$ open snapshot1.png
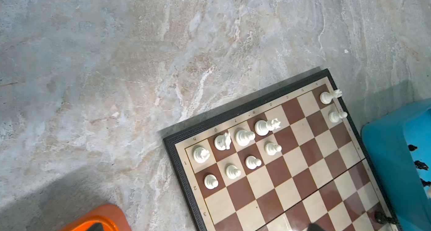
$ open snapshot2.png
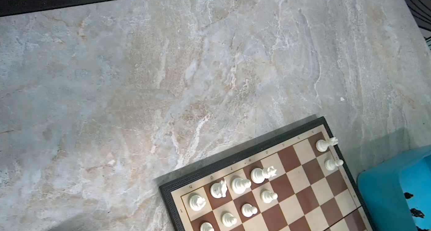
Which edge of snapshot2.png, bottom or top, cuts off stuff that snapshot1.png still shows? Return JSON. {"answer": "bottom"}
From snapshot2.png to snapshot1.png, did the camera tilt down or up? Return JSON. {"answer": "down"}
